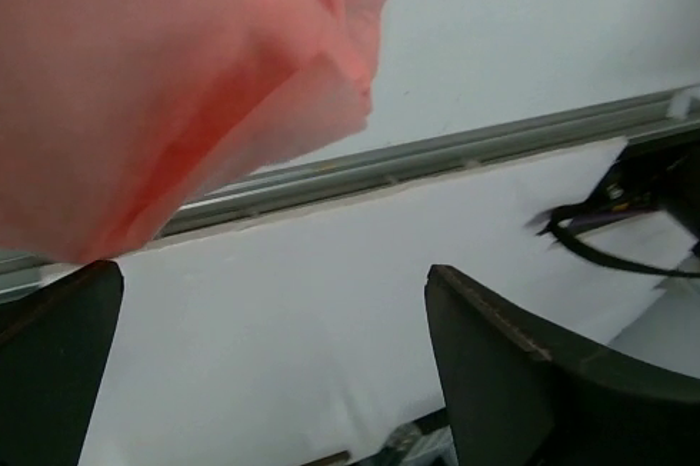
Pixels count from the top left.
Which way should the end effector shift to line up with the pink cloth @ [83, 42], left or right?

left

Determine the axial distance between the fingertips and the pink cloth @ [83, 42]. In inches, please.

2.4 inches

